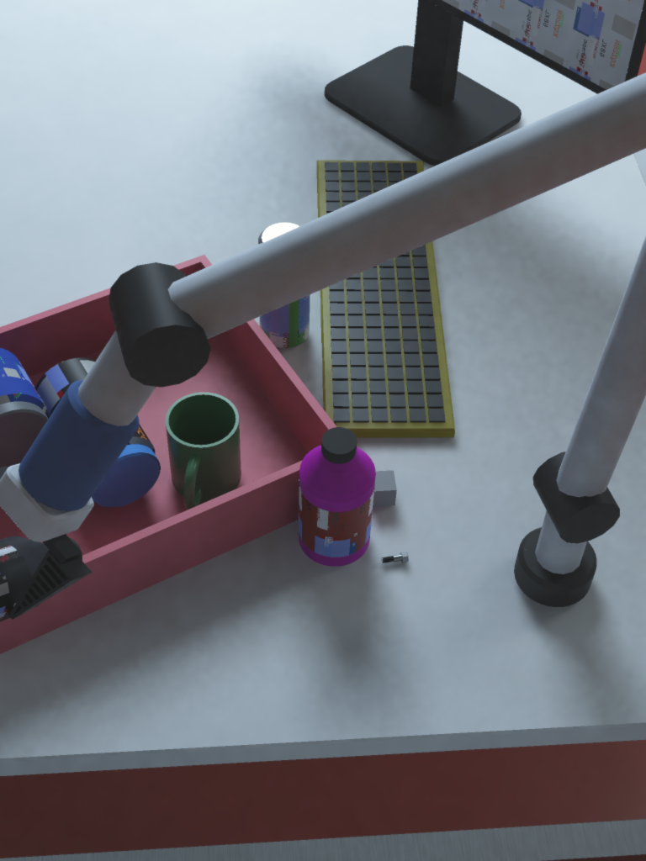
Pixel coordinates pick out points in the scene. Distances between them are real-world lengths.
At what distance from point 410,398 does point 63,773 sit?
0.909 m

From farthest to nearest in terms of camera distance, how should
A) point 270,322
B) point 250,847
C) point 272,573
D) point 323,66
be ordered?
point 323,66 > point 270,322 > point 272,573 > point 250,847

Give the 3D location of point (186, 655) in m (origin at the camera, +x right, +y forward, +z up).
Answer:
(-0.118, 1.062, -0.194)

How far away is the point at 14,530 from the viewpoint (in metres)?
1.139

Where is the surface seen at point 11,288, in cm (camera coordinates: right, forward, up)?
(-34.4, 135.4, 15.6)

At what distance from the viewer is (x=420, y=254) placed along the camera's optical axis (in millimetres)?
1383

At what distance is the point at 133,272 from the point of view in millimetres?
771

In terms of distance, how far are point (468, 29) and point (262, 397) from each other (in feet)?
2.465

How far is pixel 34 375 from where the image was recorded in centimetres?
126.7

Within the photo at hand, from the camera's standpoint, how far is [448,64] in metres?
1.536

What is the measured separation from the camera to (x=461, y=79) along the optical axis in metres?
1.621

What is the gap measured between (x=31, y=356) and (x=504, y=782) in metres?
0.995

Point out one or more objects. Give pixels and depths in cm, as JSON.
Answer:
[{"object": "bolt", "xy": [396, 557], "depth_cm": 112.5}, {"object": "block", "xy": [384, 488], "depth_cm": 115.5}]

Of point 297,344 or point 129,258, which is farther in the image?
point 129,258

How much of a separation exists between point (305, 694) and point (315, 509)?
0.158 meters

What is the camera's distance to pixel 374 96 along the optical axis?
1592 millimetres

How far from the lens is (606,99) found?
0.724 m

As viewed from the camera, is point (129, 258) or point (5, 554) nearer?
point (5, 554)
